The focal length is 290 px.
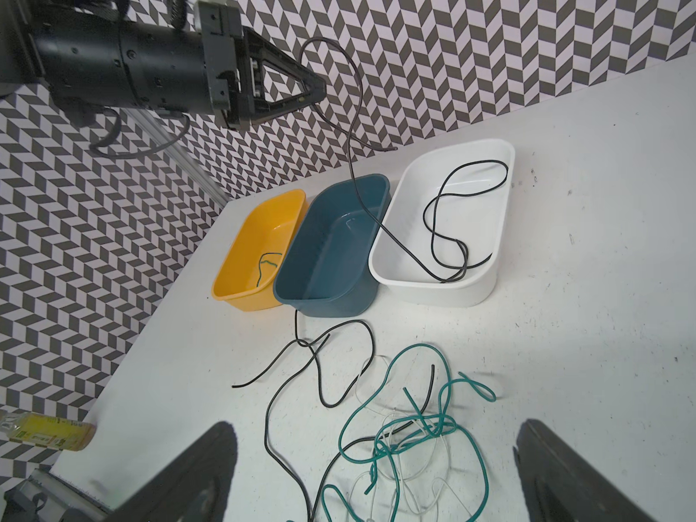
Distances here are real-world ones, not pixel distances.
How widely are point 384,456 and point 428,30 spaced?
0.58 meters

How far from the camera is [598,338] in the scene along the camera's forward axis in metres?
0.25

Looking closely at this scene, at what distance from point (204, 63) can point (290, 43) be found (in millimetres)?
404

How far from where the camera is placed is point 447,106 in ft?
1.82

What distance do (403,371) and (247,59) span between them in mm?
332

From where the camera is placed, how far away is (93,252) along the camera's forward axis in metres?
0.74

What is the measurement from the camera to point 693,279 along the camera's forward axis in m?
0.24

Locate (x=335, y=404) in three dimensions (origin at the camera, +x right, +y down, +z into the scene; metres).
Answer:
(-0.015, 0.173, 0.369)

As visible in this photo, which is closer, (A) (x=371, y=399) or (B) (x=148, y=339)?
(A) (x=371, y=399)

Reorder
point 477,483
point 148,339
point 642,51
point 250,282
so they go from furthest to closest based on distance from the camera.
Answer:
point 148,339
point 250,282
point 642,51
point 477,483

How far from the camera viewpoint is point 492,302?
1.079ft

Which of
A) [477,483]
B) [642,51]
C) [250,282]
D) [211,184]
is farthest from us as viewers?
[211,184]

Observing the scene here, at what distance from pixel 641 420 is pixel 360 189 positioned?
46.1 centimetres

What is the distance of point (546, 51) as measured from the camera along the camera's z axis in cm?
45.2

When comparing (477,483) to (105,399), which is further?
(105,399)

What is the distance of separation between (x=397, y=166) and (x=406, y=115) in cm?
9.6

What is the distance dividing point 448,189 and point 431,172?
39 mm

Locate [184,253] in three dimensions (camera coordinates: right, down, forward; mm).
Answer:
(-486, -19, 904)

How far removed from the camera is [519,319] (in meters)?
0.30

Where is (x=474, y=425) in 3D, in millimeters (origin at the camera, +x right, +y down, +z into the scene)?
(121, 148, 268)

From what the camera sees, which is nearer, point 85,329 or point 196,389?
point 196,389

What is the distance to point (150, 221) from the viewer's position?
84.3cm

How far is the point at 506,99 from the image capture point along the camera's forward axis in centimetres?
51.6
